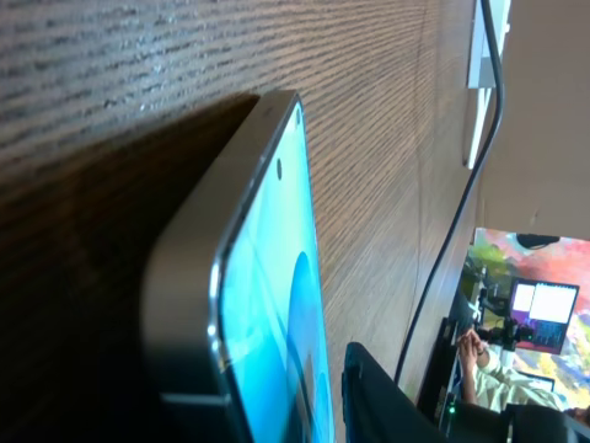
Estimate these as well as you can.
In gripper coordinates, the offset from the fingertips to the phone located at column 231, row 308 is 0.7 cm to the left, 4.3 cm up and 3.3 cm back.
